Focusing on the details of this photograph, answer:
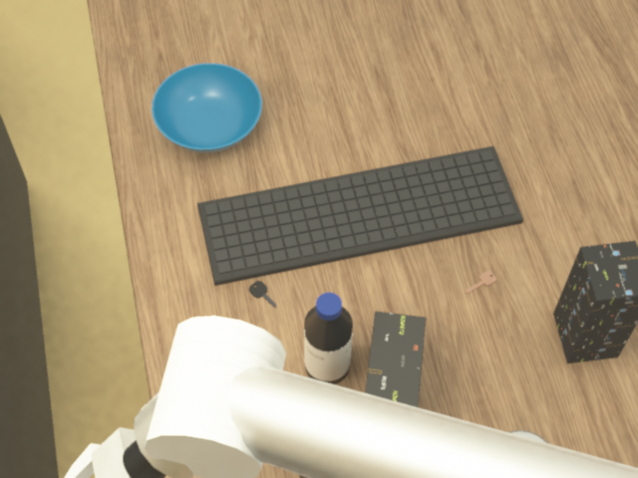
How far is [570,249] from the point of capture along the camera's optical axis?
1482 mm

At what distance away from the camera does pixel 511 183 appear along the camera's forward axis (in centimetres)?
153.9

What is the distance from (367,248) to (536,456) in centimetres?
71.2

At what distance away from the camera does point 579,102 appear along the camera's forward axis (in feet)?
5.30

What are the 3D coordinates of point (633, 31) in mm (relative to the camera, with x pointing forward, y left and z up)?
(1691, -492, 325)

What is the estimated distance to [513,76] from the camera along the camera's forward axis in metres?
1.64

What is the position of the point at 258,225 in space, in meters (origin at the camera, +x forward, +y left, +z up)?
(1.479, 0.083, 0.018)

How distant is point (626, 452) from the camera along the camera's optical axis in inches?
52.33

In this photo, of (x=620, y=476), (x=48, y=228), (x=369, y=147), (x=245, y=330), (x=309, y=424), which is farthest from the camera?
(x=48, y=228)

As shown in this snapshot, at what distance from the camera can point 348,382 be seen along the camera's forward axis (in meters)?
1.38

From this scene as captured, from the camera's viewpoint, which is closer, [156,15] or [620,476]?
[620,476]

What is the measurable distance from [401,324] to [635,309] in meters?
0.28

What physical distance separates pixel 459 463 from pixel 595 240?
774mm

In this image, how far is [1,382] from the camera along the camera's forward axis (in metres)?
1.71

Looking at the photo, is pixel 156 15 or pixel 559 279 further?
pixel 156 15

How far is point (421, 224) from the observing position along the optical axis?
4.873ft

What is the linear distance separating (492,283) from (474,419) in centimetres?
19.9
